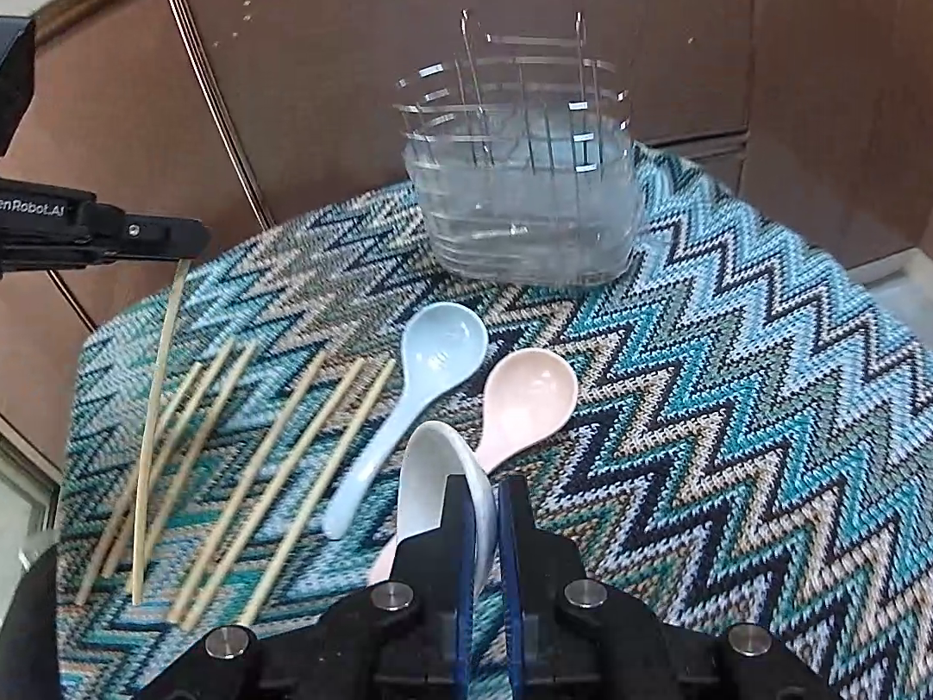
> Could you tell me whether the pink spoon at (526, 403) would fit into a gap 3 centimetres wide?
no
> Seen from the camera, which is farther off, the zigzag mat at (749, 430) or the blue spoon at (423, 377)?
the blue spoon
